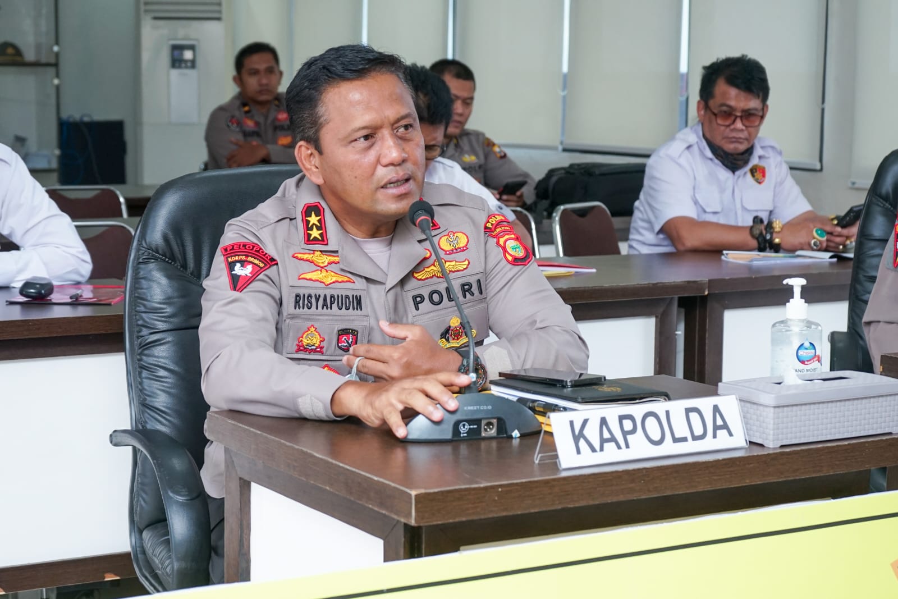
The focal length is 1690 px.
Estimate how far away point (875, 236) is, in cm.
328.8
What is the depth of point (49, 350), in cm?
307.2
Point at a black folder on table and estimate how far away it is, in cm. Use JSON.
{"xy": [577, 392], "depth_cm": 208.4}
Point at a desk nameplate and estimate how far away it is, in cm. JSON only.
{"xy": [647, 431], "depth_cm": 193.4}
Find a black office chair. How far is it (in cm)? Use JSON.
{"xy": [174, 365], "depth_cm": 264.4}
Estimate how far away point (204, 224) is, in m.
2.684
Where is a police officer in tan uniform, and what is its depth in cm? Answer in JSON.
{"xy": [365, 275], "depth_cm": 254.6}
